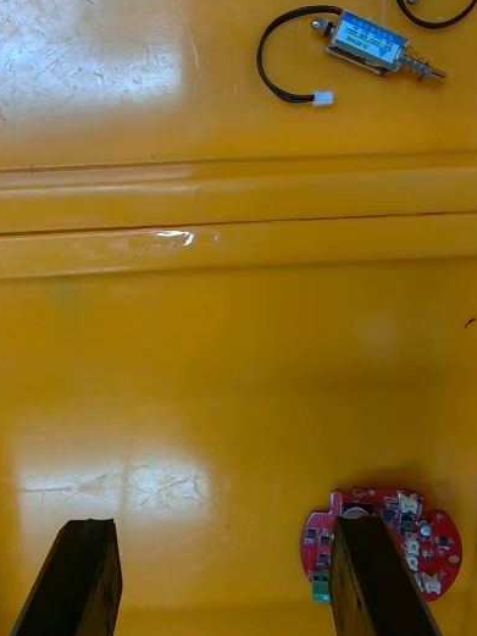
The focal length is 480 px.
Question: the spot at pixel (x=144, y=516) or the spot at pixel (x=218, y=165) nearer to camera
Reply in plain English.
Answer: Closer: the spot at pixel (x=218, y=165)

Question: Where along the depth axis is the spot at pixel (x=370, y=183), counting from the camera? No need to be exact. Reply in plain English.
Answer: It's about 0.16 meters away.

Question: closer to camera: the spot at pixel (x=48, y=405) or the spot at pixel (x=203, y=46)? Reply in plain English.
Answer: Closer: the spot at pixel (x=203, y=46)

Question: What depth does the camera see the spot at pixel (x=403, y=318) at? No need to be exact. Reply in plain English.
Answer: Approximately 0.24 meters.

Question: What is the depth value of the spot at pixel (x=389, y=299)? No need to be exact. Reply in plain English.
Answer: It's about 0.24 meters away.

